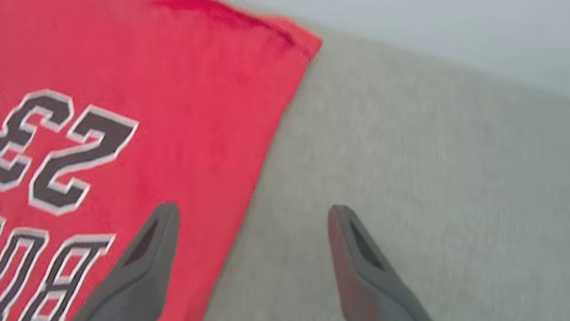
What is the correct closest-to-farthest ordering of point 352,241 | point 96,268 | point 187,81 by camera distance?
1. point 352,241
2. point 96,268
3. point 187,81

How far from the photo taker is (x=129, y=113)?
277 millimetres

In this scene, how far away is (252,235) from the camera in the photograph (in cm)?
24.4

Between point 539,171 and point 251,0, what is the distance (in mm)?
379

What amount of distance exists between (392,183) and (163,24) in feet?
0.755

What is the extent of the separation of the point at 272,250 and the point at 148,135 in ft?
0.397

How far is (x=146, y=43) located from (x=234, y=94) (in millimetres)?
93

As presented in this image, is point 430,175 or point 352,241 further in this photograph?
point 430,175

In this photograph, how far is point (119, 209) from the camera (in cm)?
24.2

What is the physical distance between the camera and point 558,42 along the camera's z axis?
1.432ft

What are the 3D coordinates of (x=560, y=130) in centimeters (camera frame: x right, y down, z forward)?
(21.7, -2.4, 32.0)

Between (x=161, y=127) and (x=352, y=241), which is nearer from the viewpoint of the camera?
(x=352, y=241)

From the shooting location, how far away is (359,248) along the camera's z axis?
9.4 cm

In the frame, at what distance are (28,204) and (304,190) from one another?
18.5 centimetres

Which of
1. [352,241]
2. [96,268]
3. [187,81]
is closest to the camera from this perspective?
[352,241]

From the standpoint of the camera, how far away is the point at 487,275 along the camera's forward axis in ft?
0.822

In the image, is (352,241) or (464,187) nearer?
(352,241)

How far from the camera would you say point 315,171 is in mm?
269

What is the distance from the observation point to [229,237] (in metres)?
0.241

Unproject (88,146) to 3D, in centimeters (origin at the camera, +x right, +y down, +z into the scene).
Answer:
(-14.1, -1.0, 26.2)

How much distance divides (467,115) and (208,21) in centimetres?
22.8

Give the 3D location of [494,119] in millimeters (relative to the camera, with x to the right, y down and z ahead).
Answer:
(164, -33, 316)

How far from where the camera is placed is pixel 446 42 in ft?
1.559
